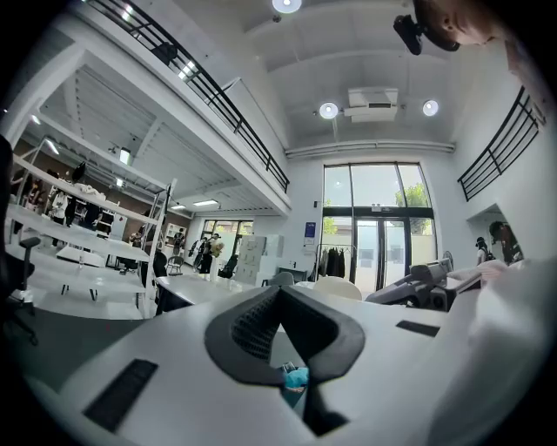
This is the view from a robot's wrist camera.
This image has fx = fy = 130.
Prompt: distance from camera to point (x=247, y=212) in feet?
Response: Estimated at 16.4 feet.

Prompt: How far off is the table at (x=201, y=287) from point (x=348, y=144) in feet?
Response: It comes to 16.7 feet.

